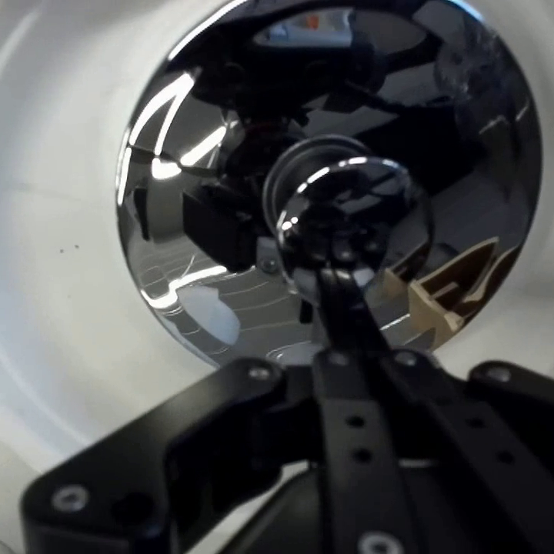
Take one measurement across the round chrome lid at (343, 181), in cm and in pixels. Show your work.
True size ≈ 12.9 cm
Edges: (118, 181), (539, 181)
Size in pixels = 539 - 118 = 421 px
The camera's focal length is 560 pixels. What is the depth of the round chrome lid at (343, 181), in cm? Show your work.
Depth = focal length · true size / size in pixels = 560 · 12.9 / 421 = 17.2 cm
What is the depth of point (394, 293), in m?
0.181
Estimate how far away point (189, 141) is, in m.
0.165
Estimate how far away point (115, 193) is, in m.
0.173
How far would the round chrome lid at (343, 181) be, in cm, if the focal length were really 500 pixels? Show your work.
Depth = focal length · true size / size in pixels = 500 · 12.9 / 421 = 15.3 cm
